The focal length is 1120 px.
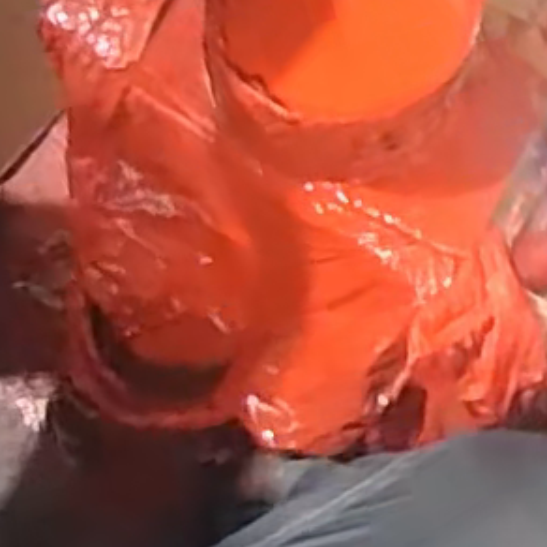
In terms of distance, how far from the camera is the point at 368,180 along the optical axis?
2.366 ft

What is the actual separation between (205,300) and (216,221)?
0.09m

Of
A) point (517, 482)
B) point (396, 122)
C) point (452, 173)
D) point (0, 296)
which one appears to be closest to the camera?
point (517, 482)

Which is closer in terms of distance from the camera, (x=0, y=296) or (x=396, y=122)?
(x=396, y=122)

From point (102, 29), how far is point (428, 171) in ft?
0.79

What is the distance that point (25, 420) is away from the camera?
0.93 meters

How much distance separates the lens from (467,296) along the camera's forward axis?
695 mm

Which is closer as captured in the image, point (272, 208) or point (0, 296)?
point (272, 208)

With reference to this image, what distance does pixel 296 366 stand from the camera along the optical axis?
0.80m

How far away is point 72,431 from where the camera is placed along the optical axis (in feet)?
3.02

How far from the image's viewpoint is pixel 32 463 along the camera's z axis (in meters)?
0.92

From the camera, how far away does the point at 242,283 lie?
0.84 metres

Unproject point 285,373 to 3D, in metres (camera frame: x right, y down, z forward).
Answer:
(0.009, 0.071, 0.800)

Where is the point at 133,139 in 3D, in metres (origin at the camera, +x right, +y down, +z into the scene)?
(-0.097, -0.094, 0.787)

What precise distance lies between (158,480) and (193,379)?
0.08 metres

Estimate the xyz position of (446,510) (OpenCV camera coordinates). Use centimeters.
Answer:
(7.5, 10.2, 48.7)

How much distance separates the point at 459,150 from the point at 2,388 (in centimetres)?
43.8

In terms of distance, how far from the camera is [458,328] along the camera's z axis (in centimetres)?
68.6

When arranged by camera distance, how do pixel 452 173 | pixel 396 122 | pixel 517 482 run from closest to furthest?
1. pixel 517 482
2. pixel 396 122
3. pixel 452 173

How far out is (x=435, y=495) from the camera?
1.626 ft

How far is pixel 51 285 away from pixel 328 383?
281 mm

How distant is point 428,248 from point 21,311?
385 millimetres
